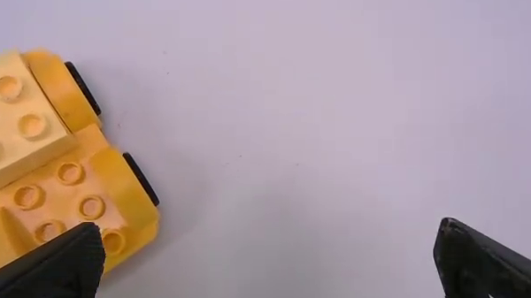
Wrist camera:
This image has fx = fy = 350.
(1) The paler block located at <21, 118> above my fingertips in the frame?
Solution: Yes.
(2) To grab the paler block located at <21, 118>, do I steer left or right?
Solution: Left.
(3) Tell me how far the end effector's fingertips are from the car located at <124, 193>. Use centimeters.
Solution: 6.3 centimeters.
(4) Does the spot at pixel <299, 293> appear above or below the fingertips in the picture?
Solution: Below.
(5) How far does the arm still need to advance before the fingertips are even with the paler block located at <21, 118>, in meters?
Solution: 0.034 meters.
